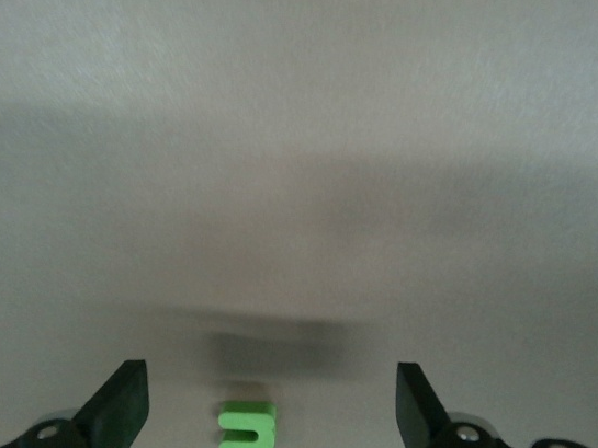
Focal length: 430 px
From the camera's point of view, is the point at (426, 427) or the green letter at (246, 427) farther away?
The farther one is the green letter at (246, 427).
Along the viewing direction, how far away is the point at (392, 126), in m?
0.158 m.
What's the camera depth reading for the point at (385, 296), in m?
Close to 0.173 m.
